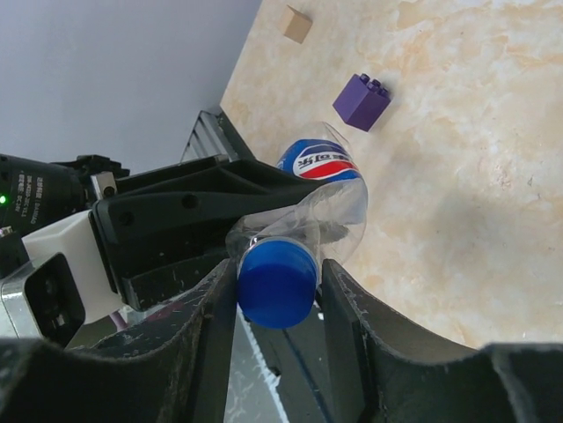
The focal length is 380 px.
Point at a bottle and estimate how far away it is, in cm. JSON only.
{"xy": [281, 241], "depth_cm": 14.5}
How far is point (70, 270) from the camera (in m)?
0.193
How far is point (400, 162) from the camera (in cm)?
34.6
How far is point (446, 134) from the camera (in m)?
0.312
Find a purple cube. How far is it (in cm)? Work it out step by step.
Position in the image: (361, 103)
Endpoints: (347, 122), (377, 81)
Size in the image = √((377 − 347)² + (122 − 81)²) = 51 px
Physical size ≈ 4.6 cm
Distance from the camera = focal length × physical size / size in the image = 380 × 4.6 / 51 = 34.3 cm
